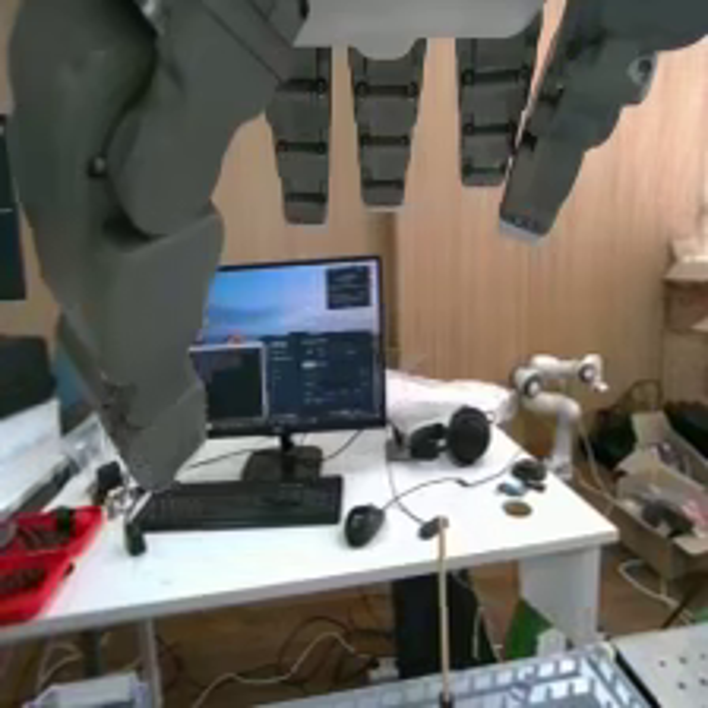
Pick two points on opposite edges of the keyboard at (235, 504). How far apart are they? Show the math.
Real span ≈ 43.5 cm
Edge pixels: (143, 508), (339, 501)
Apparent span = √((339 - 143)² + (508 - 501)²) = 196 px
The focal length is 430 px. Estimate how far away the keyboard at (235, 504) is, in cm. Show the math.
Depth = focal length × real span / apparent span = 430 × 43.5 / 196 = 95.4 cm
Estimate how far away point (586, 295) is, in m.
2.906
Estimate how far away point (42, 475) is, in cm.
117.8
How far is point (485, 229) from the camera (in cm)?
266.8
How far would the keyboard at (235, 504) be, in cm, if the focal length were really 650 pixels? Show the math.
Depth = focal length × real span / apparent span = 650 × 43.5 / 196 = 144.3 cm
